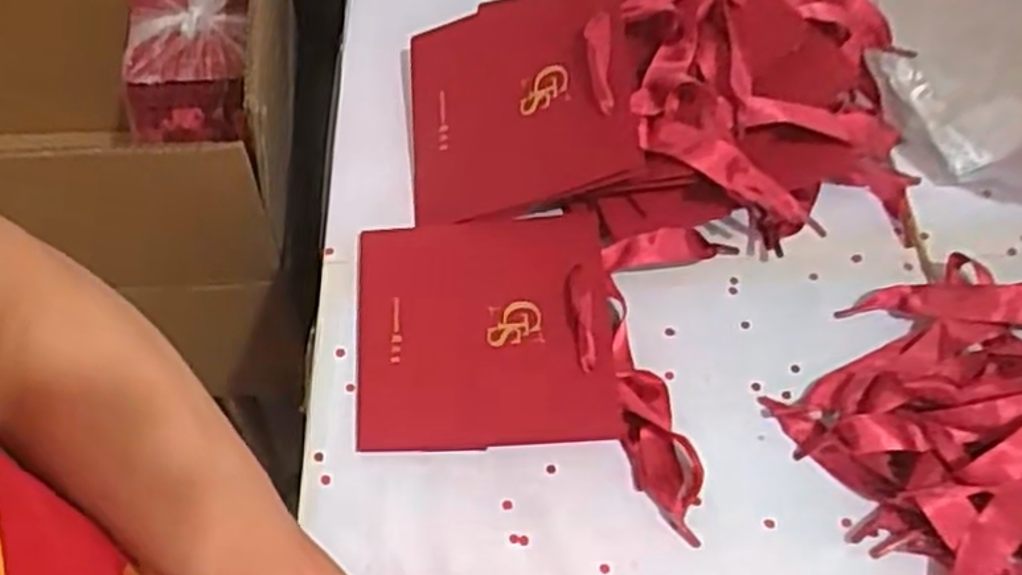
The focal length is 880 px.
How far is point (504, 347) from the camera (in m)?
0.48
